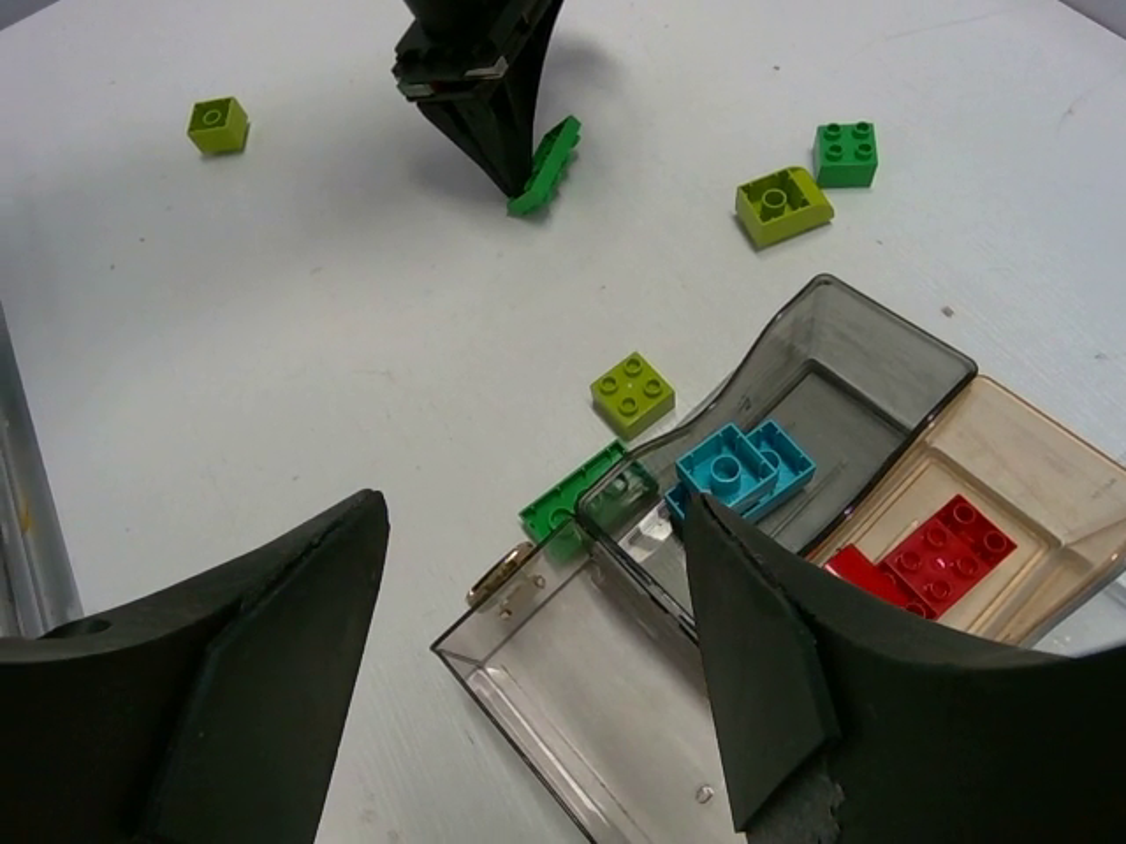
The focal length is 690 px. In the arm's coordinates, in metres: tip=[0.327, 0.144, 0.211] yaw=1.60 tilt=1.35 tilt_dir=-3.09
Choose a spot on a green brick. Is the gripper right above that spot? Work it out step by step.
Green brick: pixel (630, 396)
Where the gripper would land: (604, 649)
Gap right in the image ≈ 0.018 m
Gap up in the image ≈ 0.120 m
Image right, in the arm's axes = (cos(yaw), sin(yaw)) = (cos(1.60), sin(1.60)) = (-0.029, 1.000)
Image up, in the arm's axes = (-sin(yaw), cos(yaw)) = (-1.000, -0.029)
Move = gap right × image right + gap up × image up = 0.018 × (-0.029, 1.000) + 0.120 × (-1.000, -0.029) = (-0.121, 0.015) m
Goal = tip + move = (0.327, 0.144) + (-0.121, 0.015) = (0.206, 0.159) m
Distance to move = √((-0.121)² + 0.015²) = 0.122 m
Lined up (within 0.02 m)? 0.122 ≥ 0.02, so no
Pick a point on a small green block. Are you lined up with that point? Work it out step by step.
Small green block: pixel (783, 203)
Where the gripper would land: (604, 649)
Gap right in the image ≈ 0.109 m
Gap up in the image ≈ 0.234 m
Image right, in the arm's axes = (cos(yaw), sin(yaw)) = (cos(1.60), sin(1.60)) = (-0.029, 1.000)
Image up, in the arm's axes = (-sin(yaw), cos(yaw)) = (-1.000, -0.029)
Move = gap right × image right + gap up × image up = 0.109 × (-0.029, 1.000) + 0.234 × (-1.000, -0.029) = (-0.237, 0.102) m
Goal = tip + move = (0.327, 0.144) + (-0.237, 0.102) = (0.090, 0.246) m
Distance to move = √((-0.237)² + 0.102²) = 0.258 m
Lined up (within 0.02 m)? 0.258 ≥ 0.02, so no
